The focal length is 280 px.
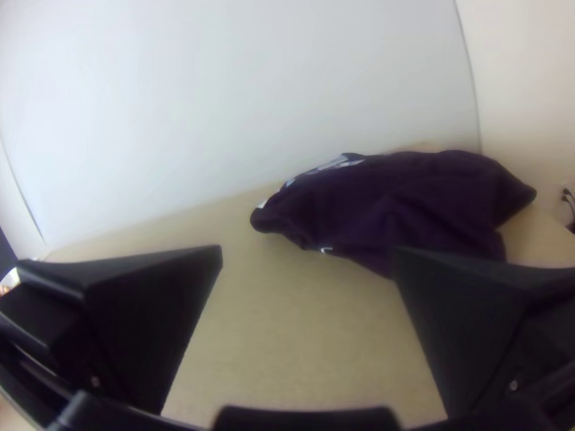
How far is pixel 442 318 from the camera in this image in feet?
0.22

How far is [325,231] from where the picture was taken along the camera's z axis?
0.963 ft

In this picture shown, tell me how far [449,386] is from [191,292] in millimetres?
89

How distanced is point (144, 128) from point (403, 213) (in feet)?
2.38

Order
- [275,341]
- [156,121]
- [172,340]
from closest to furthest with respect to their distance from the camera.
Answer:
[172,340] → [275,341] → [156,121]

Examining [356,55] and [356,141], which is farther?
[356,141]

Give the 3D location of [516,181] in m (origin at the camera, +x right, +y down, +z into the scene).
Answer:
(0.264, -0.031, 0.234)

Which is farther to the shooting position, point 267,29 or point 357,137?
point 357,137

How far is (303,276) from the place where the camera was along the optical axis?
0.30 meters

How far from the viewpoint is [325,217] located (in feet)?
0.99

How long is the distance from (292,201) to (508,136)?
0.68m

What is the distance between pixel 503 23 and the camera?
15.41 inches

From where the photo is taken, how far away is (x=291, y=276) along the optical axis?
1.000ft

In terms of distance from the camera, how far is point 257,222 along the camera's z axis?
0.35m

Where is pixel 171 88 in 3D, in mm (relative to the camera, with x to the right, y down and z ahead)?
(-314, -324, 621)

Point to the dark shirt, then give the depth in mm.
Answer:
(404, 199), 216 mm

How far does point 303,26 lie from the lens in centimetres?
55.1

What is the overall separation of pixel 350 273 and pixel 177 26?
0.70 m
